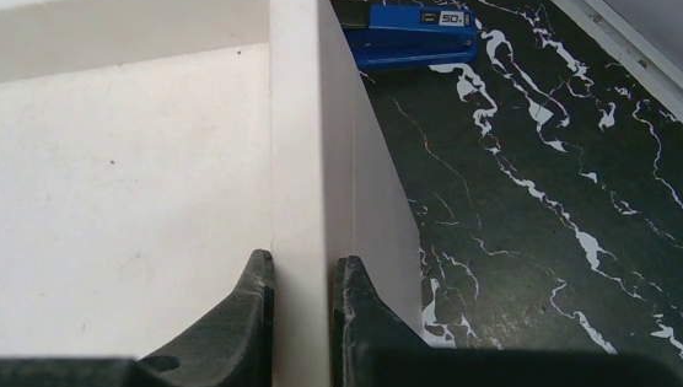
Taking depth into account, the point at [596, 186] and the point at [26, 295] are 0.359 metres apart.
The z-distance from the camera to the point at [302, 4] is 0.151 metres.
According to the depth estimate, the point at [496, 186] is 0.400 metres from the camera.
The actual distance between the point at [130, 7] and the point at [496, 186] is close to 0.297 metres.
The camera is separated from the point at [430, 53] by 0.438 metres.
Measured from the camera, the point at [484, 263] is 0.382 metres away.
